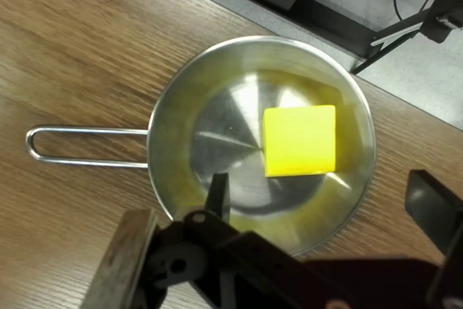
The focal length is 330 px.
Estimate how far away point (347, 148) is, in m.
0.212
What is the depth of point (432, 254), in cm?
24.1
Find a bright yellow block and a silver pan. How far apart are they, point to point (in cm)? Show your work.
Bright yellow block: pixel (299, 127), depth ≈ 19.1 cm
Silver pan: pixel (255, 73), depth ≈ 20.9 cm
Difference across the image ≈ 4.4 cm
Depth difference = 20.9 - 19.1 = 1.8 cm
Total distance = √(difference across the image² + depth difference²) = √(4.4² + 1.8²) = 4.8 cm
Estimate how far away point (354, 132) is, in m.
0.207
